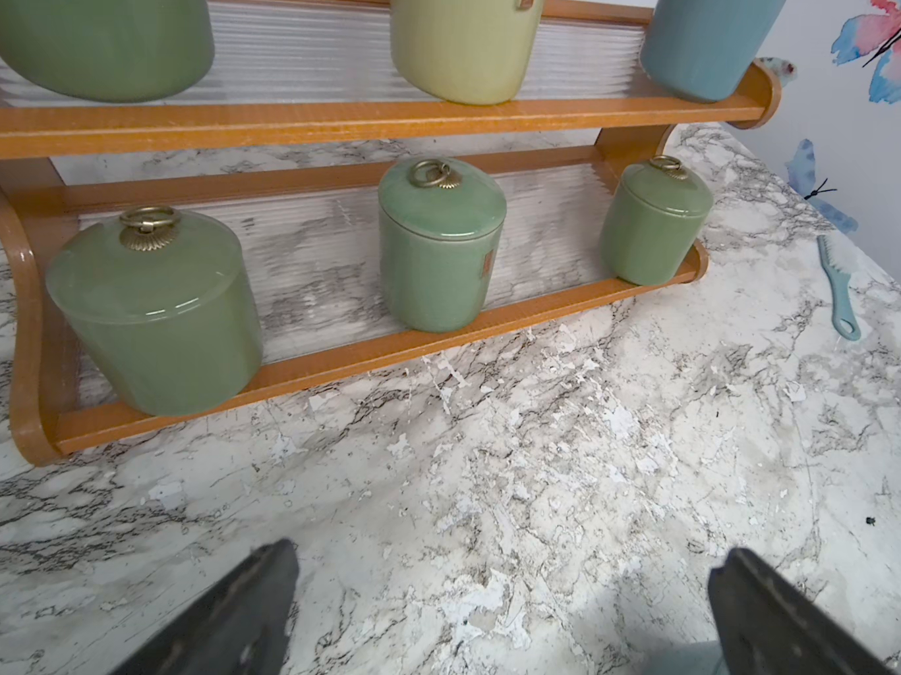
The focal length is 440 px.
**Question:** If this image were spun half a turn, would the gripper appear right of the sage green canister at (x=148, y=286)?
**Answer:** no

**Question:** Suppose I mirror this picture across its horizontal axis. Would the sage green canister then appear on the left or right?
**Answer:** left

